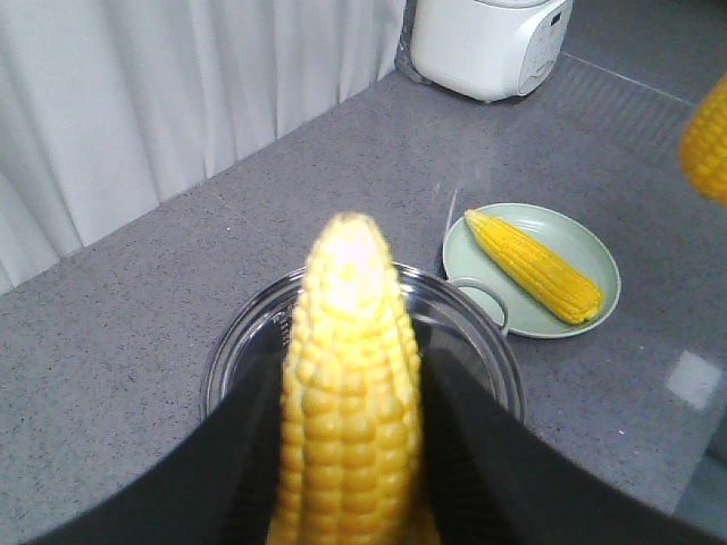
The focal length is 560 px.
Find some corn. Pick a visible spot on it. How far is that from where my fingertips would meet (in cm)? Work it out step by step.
Where the fingertips would meet: pixel (350, 389), depth ≈ 12.0 cm
Corn: pixel (536, 267), depth ≈ 61.2 cm
Ahead = object depth − fingertip depth = 61.2 − 12.0 = 49.2 cm
Right of the fingertips ≈ 20.3 cm
Down from the fingertips ≈ -1.0 cm
Straight-line distance = √(ahead² + right² + down²) = √(49.2² + 20.3² + (-1.0)²) = 53.2 cm
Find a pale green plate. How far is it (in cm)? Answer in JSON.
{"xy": [563, 235], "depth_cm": 68.4}
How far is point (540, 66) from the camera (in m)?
0.86
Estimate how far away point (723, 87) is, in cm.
23.5
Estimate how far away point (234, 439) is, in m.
0.08
